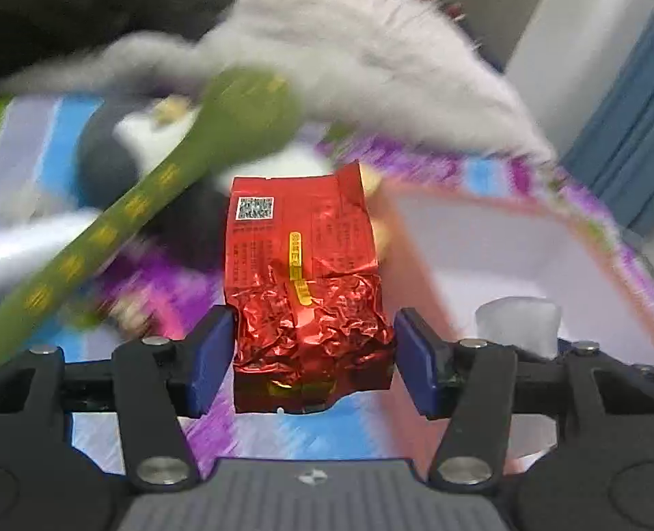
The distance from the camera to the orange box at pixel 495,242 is 634 mm.
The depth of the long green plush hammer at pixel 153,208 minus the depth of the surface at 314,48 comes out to -387 mm.
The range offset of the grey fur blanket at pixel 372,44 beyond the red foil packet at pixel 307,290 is 872 mm.
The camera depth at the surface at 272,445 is 387 mm.
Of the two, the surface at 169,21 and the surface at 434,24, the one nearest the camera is the surface at 169,21.
